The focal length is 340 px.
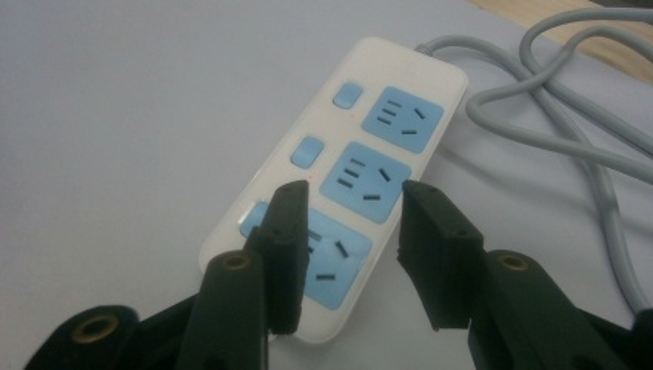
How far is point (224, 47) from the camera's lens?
0.245 m

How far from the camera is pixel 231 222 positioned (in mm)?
153

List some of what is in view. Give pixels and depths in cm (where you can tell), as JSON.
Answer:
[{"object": "grey cable", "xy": [553, 116]}, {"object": "strip", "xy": [401, 76], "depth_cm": 18.9}]

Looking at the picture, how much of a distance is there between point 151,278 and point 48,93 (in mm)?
160

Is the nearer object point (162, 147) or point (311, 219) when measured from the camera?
point (311, 219)

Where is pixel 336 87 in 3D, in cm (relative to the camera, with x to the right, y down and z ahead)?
(0.6, -5.5, 18.8)

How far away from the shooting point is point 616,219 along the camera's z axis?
17.3 cm

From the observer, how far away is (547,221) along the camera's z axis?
7.11 inches

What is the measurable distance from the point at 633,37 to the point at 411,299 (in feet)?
0.833

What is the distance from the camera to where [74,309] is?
16.5cm

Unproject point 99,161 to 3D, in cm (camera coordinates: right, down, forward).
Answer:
(-13.9, -1.4, 20.3)

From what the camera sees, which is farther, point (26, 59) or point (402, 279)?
point (26, 59)

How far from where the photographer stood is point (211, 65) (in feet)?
0.778

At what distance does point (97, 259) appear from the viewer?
0.176m

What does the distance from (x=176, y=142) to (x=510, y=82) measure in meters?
0.223

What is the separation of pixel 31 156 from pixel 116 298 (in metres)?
0.114

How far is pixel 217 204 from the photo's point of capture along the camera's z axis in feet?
0.621

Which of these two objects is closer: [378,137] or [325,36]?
[378,137]
